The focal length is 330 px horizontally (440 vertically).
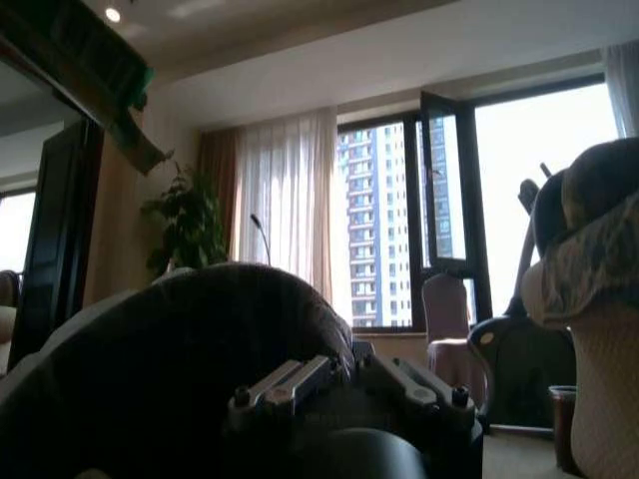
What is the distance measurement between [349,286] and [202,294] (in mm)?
3235

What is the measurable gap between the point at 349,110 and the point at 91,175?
8.622 feet

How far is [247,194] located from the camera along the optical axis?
3.816 metres

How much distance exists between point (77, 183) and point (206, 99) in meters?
1.332

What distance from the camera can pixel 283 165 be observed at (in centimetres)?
374.9

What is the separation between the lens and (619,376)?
0.929 metres

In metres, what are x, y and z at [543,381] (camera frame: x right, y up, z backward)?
(1.370, -0.627, -1.985)

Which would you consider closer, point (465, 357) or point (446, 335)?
point (465, 357)

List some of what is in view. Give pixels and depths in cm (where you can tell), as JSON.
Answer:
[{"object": "green wrapper", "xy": [120, 84]}, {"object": "bin", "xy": [180, 340], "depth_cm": 22.7}]

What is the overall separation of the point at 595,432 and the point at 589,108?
3048 millimetres

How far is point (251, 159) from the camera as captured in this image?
3886mm

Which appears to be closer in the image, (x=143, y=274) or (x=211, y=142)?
(x=143, y=274)

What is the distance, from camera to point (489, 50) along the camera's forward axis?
2868 mm

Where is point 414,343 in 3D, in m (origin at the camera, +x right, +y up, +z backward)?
(0.869, -0.683, -3.027)

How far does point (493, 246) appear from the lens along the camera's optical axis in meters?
3.130

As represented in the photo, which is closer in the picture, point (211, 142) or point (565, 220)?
point (565, 220)

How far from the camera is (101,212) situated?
3032mm

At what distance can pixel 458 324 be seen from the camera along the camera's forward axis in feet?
9.442
